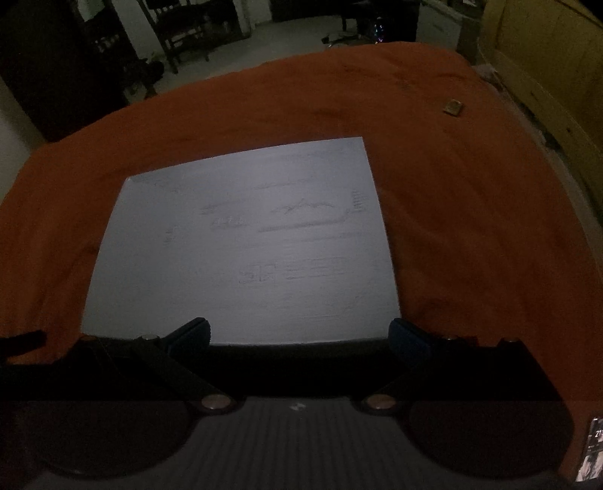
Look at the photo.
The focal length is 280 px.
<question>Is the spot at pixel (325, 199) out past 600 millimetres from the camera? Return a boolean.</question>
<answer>false</answer>
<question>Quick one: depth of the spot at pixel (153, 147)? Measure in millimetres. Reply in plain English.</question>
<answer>The spot at pixel (153, 147) appears at a camera distance of 594 millimetres.</answer>
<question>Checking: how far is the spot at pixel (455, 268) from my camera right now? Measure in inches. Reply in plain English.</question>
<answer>The spot at pixel (455, 268) has a depth from the camera of 14.4 inches.</answer>
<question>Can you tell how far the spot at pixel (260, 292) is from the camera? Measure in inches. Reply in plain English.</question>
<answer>Relative to the camera, the spot at pixel (260, 292) sits at a depth of 10.0 inches.</answer>
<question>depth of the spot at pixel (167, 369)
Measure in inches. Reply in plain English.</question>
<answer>The camera is separated from the spot at pixel (167, 369) by 2.6 inches.</answer>
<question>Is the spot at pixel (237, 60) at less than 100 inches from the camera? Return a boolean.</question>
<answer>true</answer>
